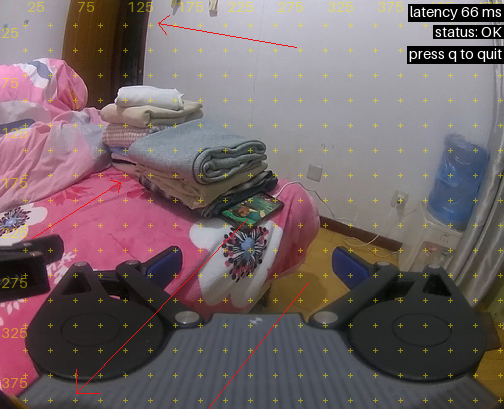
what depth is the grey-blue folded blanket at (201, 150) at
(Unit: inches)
Approximately 16.1 inches.
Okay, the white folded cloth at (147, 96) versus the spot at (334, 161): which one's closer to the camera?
The white folded cloth at (147, 96).
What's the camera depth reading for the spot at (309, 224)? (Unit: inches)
Approximately 25.0 inches.
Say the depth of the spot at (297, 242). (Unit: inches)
Approximately 24.1 inches.
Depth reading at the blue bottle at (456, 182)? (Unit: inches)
Approximately 28.8 inches.
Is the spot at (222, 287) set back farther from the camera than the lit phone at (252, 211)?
No.
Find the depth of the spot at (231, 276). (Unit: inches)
Approximately 16.0 inches.
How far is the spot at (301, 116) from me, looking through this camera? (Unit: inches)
Approximately 50.6 inches.
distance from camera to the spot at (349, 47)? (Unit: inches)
Approximately 40.1 inches.
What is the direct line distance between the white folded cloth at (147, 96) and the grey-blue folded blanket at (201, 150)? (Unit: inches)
Approximately 12.2 inches.
